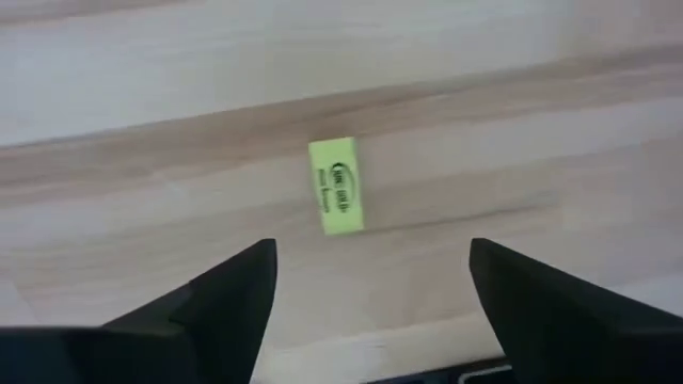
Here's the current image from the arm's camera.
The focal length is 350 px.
For a straight-on approach to the yellow-green crayon box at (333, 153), what lateral and vertical repositioning does the gripper need first?
0.6in left, 0.8in up
What is the remaining forward travel for the fingers to reach the yellow-green crayon box?
2.0in
